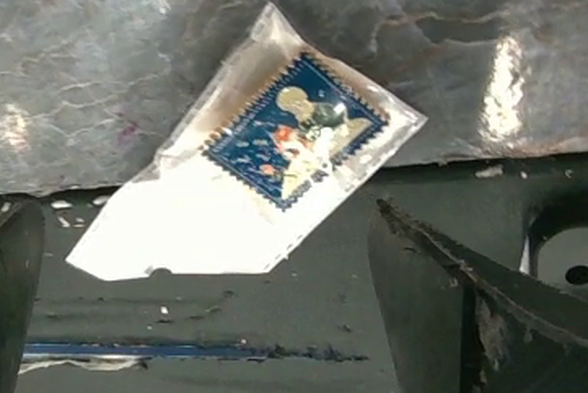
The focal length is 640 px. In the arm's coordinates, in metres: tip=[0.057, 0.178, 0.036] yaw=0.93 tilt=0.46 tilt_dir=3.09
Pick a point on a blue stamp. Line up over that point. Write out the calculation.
Blue stamp: at (258, 152)
Where the gripper would land: (225, 177)
Gap right in the image ≈ 0.009 m
Gap up in the image ≈ 0.008 m
Image right, in the arm's axes = (cos(yaw), sin(yaw)) = (cos(0.93), sin(0.93)) = (0.598, 0.802)
Image up, in the arm's axes = (-sin(yaw), cos(yaw)) = (-0.802, 0.598)
Move = gap right · image right + gap up · image up = 0.009 · (0.598, 0.802) + 0.008 · (-0.802, 0.598) = (-0.001, 0.012) m
New position = tip + move = (0.057, 0.178) + (-0.001, 0.012) = (0.056, 0.190) m
Distance to move = √((-0.001)² + 0.012²) = 0.012 m
Lined up before the move (within 0.02 m)? 0.012 < 0.02, so yes
